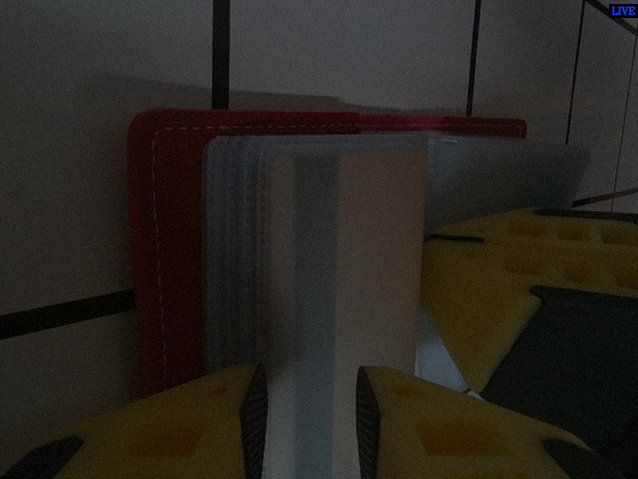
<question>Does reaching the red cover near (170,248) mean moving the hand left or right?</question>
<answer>left</answer>
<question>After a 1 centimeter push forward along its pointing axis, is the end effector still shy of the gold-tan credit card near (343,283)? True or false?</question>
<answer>true</answer>
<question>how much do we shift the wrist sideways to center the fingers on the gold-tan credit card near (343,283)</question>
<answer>0.7 centimeters to the right</answer>
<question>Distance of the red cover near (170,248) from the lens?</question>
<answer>8.4 centimeters</answer>
